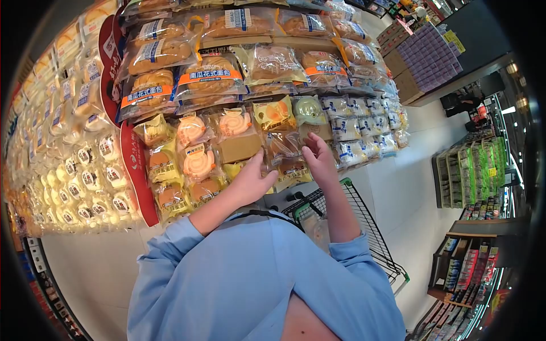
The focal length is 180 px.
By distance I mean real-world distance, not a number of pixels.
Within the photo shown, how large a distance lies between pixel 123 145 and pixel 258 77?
34.4 cm

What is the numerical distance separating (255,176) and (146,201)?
0.971 feet

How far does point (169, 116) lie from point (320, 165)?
16.62 inches

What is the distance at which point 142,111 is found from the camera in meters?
0.309

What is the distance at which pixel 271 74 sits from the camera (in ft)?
1.151

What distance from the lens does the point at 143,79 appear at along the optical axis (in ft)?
0.938

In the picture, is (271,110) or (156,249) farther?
(271,110)

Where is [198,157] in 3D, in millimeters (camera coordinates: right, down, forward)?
(-179, -24, 407)

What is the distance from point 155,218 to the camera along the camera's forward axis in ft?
1.274

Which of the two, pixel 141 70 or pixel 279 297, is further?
pixel 141 70

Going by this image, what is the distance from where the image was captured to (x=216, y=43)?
336 millimetres

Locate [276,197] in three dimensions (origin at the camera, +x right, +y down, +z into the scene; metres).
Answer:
(0.048, 0.265, 1.530)

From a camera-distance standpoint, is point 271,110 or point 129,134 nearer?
point 129,134

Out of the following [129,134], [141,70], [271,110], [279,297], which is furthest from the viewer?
[271,110]

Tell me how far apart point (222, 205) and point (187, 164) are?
0.152 m

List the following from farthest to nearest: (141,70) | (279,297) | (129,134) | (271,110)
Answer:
(271,110) > (129,134) > (141,70) > (279,297)

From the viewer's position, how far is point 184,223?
0.312 meters

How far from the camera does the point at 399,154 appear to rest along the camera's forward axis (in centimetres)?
189.3

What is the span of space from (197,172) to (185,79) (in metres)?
0.220

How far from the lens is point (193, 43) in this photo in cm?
29.7

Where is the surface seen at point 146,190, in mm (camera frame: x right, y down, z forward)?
(-332, 61, 381)

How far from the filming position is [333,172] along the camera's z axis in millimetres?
410

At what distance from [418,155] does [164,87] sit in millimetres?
2996
